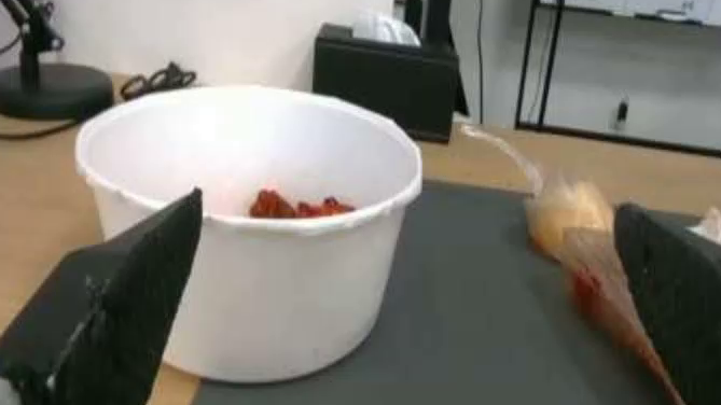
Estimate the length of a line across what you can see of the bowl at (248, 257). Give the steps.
Physical size ≈ 22.1 cm
Endpoints: (248, 86), (248, 381)
Size in pixels = 381 - 86 = 295 px
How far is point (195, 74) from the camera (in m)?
0.838
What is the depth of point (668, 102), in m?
3.204
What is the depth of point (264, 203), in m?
0.467
